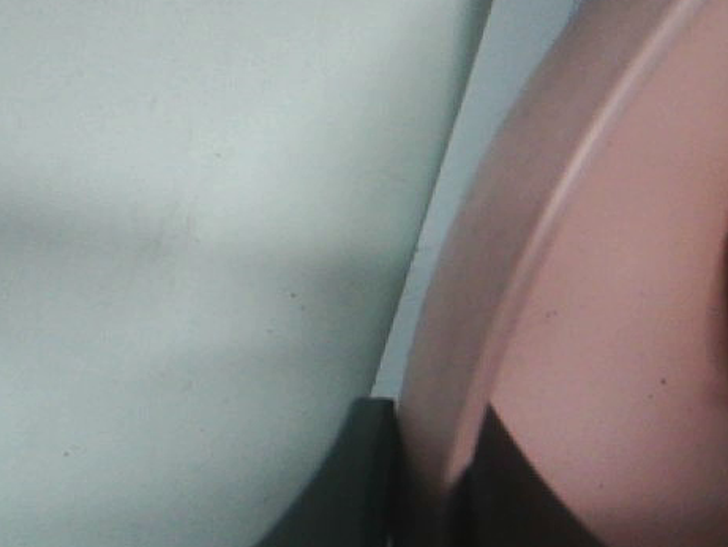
**Is it the plate at 591,373 or the spot at pixel 332,150 that's farther from the camera? Reply in plain English.**
Depth comparison of the plate at 591,373 and the spot at pixel 332,150: the farther is the spot at pixel 332,150.

**How far are the plate at 591,373 and the spot at pixel 327,293 from each other? Reply in plain English.**
The straight-line distance between the plate at 591,373 and the spot at pixel 327,293 is 8.8 centimeters.

**Which has more distance from the camera: the spot at pixel 665,541 or the spot at pixel 548,310? Reply in plain English.**
Of the spot at pixel 548,310 and the spot at pixel 665,541, the one farther from the camera is the spot at pixel 665,541.

